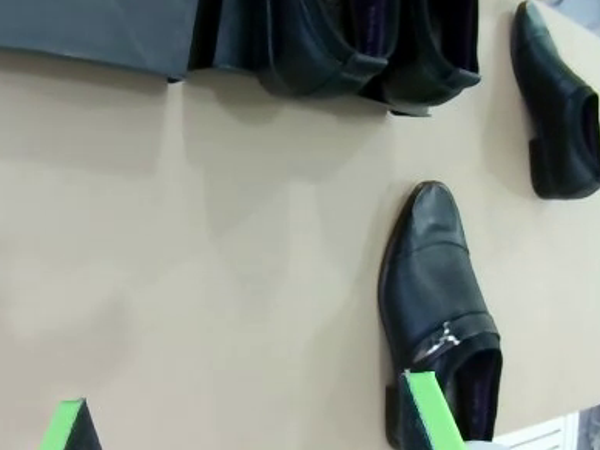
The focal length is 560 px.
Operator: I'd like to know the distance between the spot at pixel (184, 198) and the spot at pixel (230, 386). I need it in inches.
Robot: 6.3 inches
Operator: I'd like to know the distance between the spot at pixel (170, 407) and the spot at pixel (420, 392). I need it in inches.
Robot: 13.2 inches
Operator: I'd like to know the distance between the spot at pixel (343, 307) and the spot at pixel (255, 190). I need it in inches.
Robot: 5.3 inches
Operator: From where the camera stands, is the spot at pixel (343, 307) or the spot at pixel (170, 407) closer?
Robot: the spot at pixel (170, 407)
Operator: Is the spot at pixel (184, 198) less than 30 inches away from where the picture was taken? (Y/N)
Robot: Y
